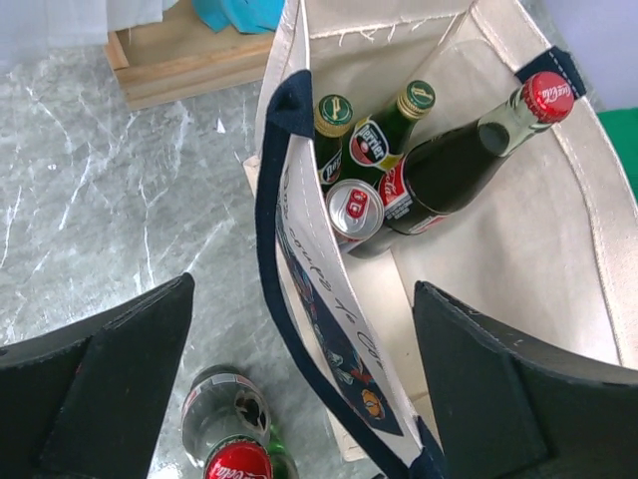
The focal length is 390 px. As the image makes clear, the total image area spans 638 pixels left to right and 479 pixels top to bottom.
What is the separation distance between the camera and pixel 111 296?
38.1 centimetres

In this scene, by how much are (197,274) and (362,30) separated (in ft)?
0.916

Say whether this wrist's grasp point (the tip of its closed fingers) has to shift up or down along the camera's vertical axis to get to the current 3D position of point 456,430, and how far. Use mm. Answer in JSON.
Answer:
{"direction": "down", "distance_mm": 32}

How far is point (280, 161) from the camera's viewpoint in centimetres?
20.8

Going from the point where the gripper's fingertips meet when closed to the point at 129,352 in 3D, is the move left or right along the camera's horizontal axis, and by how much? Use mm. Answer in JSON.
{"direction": "left", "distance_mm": 43}

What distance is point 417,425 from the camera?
187mm

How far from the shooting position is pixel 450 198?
0.920 feet

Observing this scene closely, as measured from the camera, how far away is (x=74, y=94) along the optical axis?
417 mm

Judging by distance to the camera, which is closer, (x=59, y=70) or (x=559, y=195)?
(x=559, y=195)

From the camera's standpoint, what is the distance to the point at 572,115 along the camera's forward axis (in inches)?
9.80

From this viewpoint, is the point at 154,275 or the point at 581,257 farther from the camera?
the point at 154,275

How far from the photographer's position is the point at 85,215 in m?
0.392

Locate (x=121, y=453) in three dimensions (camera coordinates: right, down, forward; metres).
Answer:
(-0.049, 0.053, 0.097)

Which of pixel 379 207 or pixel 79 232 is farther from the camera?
pixel 79 232

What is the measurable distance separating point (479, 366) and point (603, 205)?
0.227 meters

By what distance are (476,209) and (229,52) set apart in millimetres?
303

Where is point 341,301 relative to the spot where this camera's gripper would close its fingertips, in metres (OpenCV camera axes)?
(0.018, 0.013, 0.050)

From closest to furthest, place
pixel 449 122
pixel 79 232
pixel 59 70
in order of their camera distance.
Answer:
pixel 449 122 → pixel 79 232 → pixel 59 70

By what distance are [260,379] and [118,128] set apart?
0.309m

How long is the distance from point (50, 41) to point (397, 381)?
10.25 inches

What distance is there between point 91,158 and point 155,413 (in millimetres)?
373

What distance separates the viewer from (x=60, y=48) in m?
0.222

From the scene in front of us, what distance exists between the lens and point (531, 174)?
28.9cm

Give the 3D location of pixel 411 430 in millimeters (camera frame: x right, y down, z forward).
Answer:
(45, 90, 185)

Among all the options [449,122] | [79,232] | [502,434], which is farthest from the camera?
[79,232]

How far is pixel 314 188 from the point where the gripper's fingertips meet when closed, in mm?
57

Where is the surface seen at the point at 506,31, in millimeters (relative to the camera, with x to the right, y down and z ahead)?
(125, -139, 254)
